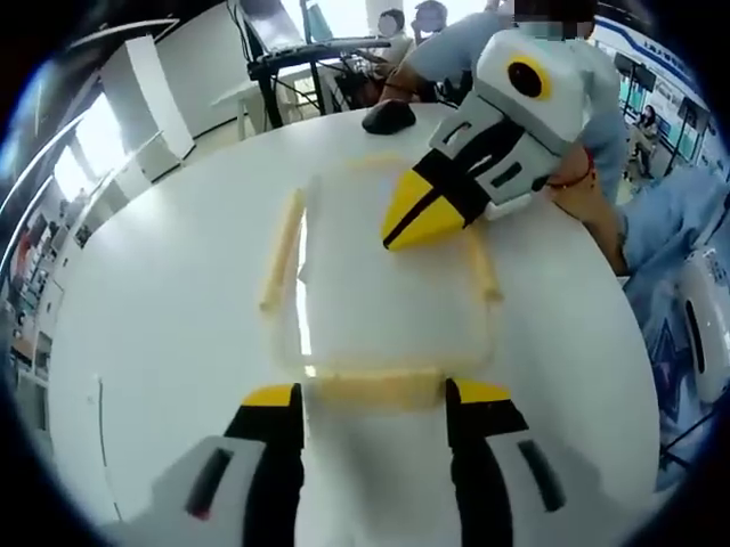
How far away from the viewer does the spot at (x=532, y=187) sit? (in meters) about 0.116 m
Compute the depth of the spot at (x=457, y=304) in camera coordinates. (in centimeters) about 14.5 cm
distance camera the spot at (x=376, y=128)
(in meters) about 0.285 m
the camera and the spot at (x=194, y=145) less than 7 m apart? yes
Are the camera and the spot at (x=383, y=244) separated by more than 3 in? yes
